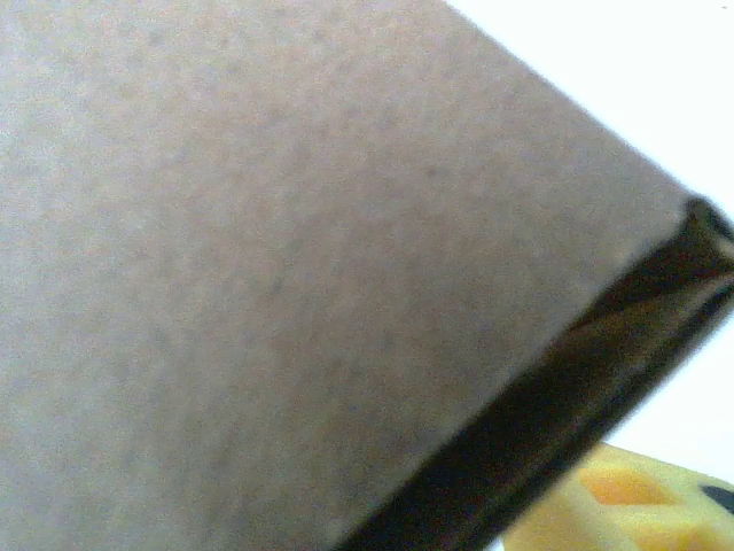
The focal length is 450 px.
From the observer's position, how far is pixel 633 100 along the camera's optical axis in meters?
0.249

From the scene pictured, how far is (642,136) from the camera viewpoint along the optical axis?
24.0cm

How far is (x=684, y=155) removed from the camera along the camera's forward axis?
0.236 m

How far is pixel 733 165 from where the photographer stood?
0.235m

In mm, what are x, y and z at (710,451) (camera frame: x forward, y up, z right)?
(180, -71, 140)

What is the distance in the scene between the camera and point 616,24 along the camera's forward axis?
0.892 feet

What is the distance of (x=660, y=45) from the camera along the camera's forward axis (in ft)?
0.874

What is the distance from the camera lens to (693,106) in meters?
0.249

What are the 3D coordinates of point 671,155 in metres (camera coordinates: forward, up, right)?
(0.236, 0.063, 0.162)

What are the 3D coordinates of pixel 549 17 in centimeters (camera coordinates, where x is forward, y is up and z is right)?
(27.2, 15.7, 11.3)

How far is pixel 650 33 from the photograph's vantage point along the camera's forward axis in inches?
10.63

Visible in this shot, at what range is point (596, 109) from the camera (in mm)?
246
